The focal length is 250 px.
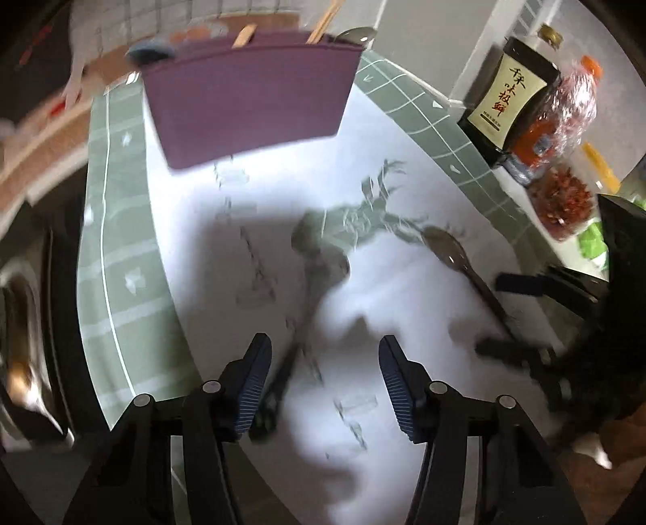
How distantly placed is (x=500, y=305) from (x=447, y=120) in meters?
0.25

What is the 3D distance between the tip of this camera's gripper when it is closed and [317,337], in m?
0.02

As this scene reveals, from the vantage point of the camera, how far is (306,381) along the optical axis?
13.6 cm

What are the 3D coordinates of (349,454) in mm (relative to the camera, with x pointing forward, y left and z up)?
(120, -15, -109)

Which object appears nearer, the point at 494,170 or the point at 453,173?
the point at 453,173

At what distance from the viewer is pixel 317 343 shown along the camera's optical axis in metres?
0.15

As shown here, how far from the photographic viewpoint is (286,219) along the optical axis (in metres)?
0.18

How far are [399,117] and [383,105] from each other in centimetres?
3.1

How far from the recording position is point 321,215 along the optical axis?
19.0 centimetres

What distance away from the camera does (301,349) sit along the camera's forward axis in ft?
0.47

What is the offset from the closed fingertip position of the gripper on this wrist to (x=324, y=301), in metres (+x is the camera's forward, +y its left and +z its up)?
(0.029, -0.001, 0.016)

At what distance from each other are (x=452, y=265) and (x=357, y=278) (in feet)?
0.30

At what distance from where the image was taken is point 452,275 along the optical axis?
188 mm

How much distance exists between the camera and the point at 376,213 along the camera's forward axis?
0.662 ft

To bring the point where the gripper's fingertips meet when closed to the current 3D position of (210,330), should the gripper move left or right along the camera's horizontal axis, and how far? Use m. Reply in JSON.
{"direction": "left", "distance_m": 0.069}

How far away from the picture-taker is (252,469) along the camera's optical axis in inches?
4.16

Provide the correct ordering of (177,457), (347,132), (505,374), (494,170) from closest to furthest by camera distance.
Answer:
(177,457) → (505,374) → (347,132) → (494,170)

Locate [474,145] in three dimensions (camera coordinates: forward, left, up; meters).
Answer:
(0.261, -0.205, 0.173)

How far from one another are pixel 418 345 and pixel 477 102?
34.8 cm

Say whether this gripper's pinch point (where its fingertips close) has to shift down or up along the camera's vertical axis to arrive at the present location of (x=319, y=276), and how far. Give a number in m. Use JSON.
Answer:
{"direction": "up", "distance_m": 0.032}

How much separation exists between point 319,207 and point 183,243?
10.8 cm

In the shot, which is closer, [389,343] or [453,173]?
[389,343]

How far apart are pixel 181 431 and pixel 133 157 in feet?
0.85

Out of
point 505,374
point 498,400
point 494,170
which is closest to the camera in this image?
point 498,400

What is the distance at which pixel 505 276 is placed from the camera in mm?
183

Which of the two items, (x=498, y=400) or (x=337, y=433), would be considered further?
(x=337, y=433)

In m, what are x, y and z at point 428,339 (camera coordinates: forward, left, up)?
(0.161, -0.074, -0.047)
